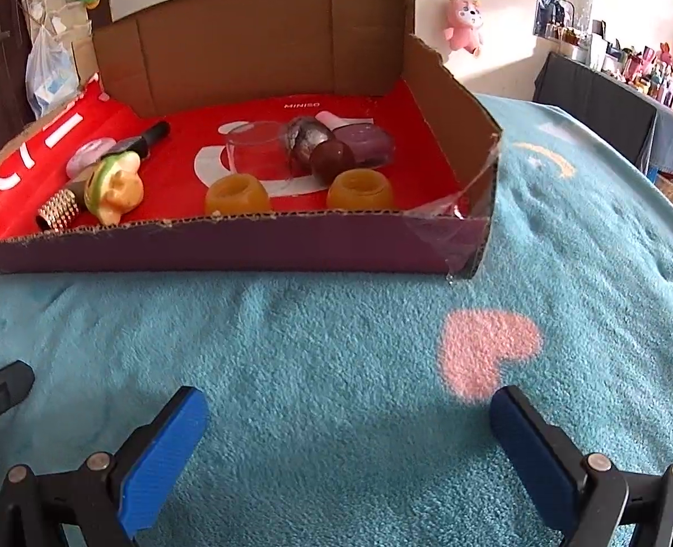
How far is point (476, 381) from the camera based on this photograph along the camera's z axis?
11.5cm

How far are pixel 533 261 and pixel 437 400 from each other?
0.097 meters

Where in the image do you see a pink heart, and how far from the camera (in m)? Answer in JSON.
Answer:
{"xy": [487, 359], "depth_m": 0.121}

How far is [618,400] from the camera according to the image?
0.100 meters

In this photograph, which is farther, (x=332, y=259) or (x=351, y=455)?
(x=332, y=259)

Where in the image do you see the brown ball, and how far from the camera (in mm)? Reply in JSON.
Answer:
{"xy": [333, 158], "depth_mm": 189}

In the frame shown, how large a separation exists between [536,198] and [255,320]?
0.196 metres

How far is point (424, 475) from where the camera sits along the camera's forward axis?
0.304 ft

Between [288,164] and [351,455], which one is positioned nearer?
[351,455]

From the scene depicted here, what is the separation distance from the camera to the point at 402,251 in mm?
137

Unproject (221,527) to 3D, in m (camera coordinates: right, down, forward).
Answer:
(-0.037, 0.078, 0.081)

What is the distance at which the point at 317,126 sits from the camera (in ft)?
0.666

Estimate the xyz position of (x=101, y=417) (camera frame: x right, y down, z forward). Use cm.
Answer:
(-9.5, 5.6, 10.5)

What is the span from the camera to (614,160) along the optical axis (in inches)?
10.25

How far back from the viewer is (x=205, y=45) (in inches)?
11.19

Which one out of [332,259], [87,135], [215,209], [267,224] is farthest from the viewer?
[87,135]

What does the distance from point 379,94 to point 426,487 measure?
0.345 m

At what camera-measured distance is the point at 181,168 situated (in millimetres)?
230

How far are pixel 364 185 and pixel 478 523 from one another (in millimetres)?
157
